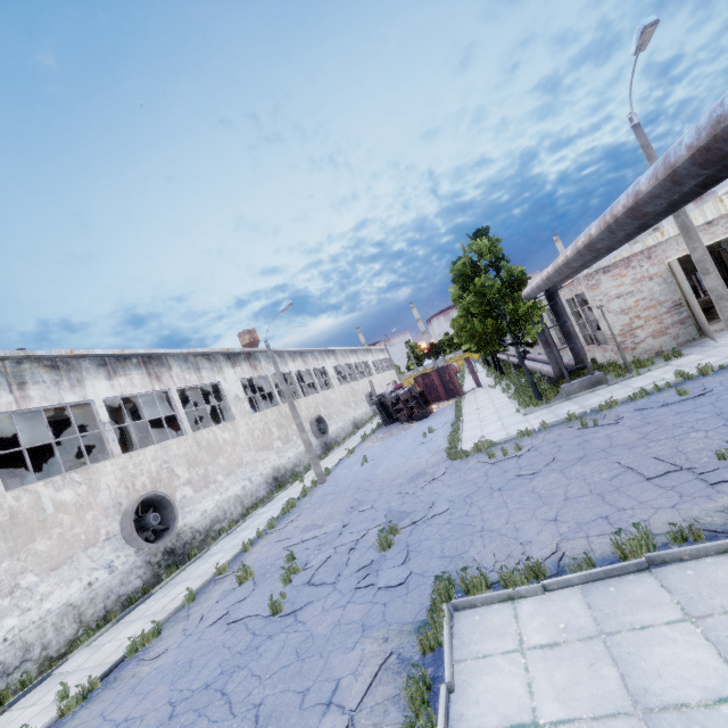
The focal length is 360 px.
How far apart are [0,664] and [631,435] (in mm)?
18404

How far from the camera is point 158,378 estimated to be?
61.6ft

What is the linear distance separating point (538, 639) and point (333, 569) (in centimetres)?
576

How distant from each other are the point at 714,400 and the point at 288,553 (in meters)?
13.3

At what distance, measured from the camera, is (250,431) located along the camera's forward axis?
23.9 meters

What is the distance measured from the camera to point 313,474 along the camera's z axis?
81.1 ft

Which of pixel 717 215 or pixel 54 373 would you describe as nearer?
pixel 54 373

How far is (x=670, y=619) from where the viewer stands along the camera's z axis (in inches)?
174

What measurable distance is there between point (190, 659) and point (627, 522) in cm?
944

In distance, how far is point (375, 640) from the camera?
6.18 metres

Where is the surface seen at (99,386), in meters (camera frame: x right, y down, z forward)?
(-11.43, 0.96, 15.73)

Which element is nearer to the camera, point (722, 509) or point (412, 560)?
point (722, 509)

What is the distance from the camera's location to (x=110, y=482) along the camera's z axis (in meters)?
14.5

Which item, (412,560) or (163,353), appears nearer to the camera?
(412,560)

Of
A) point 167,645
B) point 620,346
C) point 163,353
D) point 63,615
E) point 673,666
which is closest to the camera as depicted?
point 673,666

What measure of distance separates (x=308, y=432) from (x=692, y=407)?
83.2 feet

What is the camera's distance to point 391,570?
8.20 metres

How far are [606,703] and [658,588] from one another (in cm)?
187

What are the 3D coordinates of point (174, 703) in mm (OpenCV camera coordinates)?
(-3520, 6311, 6766)

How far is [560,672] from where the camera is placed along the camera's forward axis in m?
4.33

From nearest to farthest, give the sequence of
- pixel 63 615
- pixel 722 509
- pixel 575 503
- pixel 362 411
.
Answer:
pixel 722 509
pixel 575 503
pixel 63 615
pixel 362 411

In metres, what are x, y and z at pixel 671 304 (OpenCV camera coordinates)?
(14.86, -2.88, 17.58)

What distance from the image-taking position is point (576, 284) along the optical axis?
19.9 m
